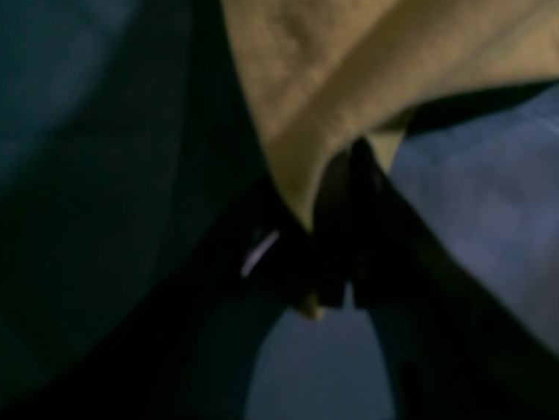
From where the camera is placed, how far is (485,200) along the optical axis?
7.86 inches

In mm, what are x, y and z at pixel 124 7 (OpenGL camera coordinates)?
(-59, 78, -160)

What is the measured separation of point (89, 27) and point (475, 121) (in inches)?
7.07

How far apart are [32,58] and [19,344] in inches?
3.91

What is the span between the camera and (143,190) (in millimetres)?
160

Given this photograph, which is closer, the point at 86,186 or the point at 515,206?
the point at 86,186

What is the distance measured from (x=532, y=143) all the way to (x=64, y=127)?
0.225 metres

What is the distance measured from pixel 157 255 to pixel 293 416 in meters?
0.087

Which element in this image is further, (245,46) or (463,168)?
(463,168)

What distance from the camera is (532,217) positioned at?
0.678ft

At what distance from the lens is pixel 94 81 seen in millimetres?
157

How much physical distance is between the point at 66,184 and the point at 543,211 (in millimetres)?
230

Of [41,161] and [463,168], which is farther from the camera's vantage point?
[463,168]

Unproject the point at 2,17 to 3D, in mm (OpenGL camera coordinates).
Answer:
(-96, 68, -151)

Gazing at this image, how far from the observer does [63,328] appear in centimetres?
15.2

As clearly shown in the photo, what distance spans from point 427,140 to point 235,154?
0.095m

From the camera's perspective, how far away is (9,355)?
0.485 feet

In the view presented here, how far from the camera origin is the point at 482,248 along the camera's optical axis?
7.80 inches

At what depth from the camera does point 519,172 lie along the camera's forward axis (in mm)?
206

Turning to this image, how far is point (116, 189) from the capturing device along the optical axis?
15.8 centimetres

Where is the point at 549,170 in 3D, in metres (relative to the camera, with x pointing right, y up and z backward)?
(0.154, 0.022, -0.211)
